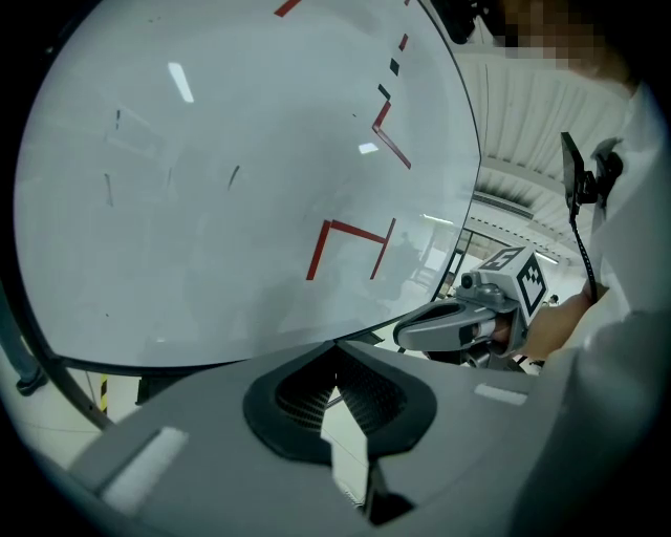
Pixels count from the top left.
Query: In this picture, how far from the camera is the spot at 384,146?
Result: 0.194m
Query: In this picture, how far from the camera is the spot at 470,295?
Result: 0.165m
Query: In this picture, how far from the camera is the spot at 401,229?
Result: 0.302m
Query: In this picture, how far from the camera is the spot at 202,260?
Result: 0.122m
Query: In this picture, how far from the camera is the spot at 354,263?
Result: 0.255m
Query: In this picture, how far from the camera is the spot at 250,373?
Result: 0.057m
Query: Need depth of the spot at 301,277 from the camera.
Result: 0.200m
